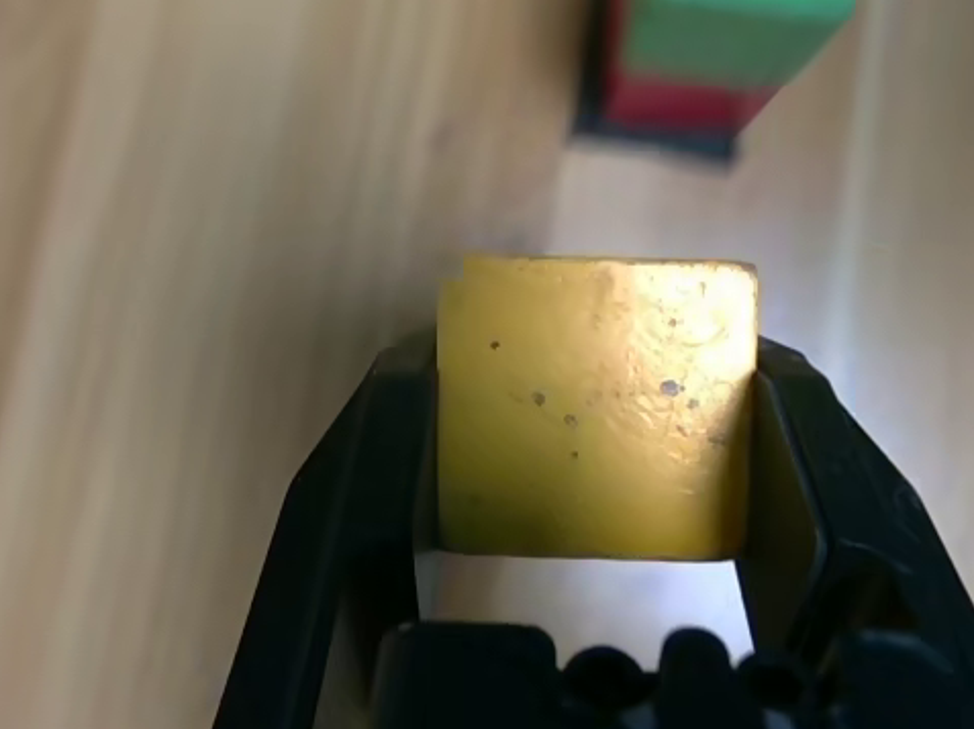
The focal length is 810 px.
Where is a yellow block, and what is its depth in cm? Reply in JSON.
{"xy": [595, 376], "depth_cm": 10.0}
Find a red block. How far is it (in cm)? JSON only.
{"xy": [640, 101], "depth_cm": 20.8}
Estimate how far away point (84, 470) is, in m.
0.210
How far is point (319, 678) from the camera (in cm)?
6.6
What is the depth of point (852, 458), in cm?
8.8
